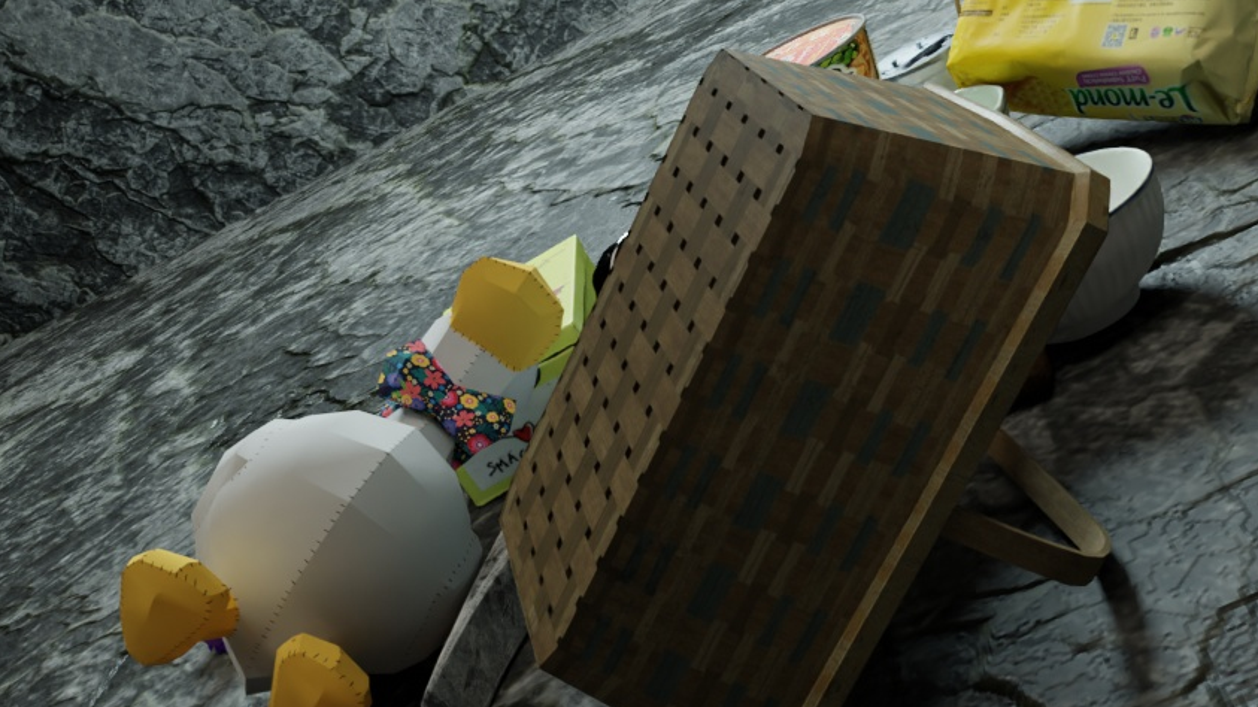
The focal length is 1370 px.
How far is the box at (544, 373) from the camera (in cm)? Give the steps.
Opposite edges: (571, 235), (482, 506)
Real span ~ 19.5 cm
Span in pixels = sqrt((571 - 482)**2 + (506 - 235)**2) = 285 px
Depth = focal length * real span / span in pixels = 1370 * 19.5 / 285 = 93.7 cm
